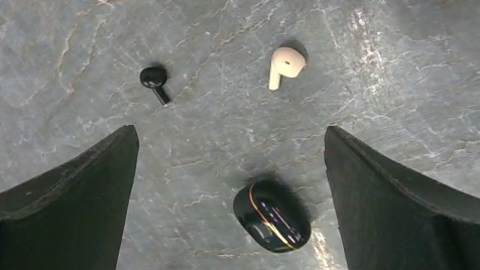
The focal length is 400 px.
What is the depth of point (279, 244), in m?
0.262
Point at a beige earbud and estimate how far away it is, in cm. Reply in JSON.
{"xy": [285, 66], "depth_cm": 21.3}
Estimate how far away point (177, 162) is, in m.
0.312
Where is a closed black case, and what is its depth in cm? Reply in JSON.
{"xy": [271, 216], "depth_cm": 25.5}
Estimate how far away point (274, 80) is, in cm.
22.9
